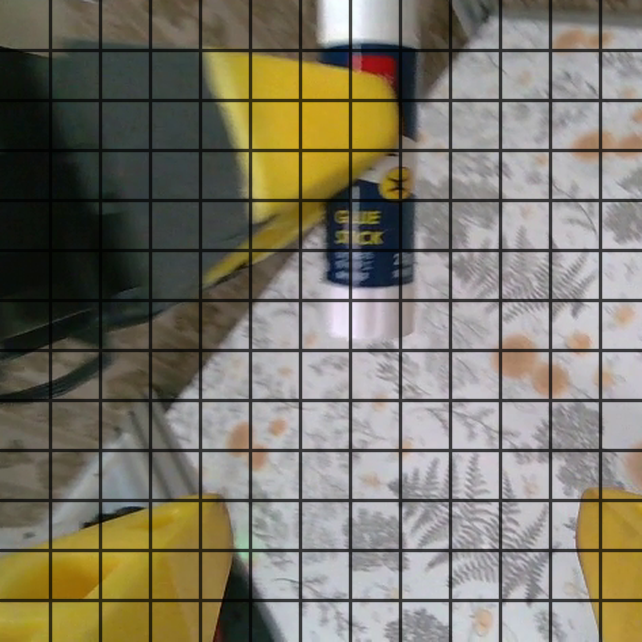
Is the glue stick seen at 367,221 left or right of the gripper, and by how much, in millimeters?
8 millimeters to the left

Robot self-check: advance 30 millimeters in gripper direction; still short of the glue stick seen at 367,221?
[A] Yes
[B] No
A

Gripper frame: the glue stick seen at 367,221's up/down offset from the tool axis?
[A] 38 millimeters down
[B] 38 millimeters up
B

